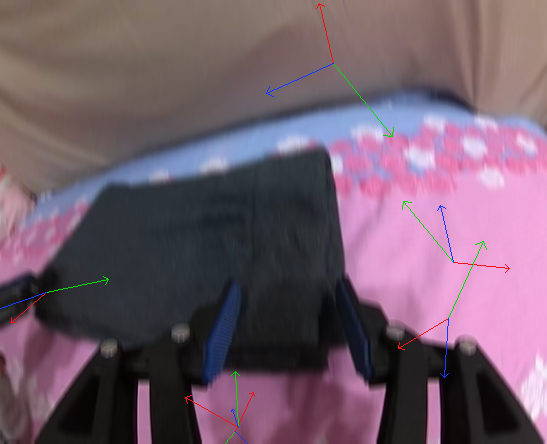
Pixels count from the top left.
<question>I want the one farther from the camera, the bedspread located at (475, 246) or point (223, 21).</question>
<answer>point (223, 21)</answer>
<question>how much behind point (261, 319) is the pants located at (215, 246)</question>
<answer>about 52 millimetres</answer>
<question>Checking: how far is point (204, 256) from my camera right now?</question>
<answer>about 179 millimetres</answer>
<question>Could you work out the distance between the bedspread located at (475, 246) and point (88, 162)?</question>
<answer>about 616 millimetres</answer>
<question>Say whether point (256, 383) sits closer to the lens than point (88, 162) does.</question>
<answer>yep</answer>
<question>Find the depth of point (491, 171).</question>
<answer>about 207 millimetres</answer>
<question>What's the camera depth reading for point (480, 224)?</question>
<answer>about 171 millimetres</answer>
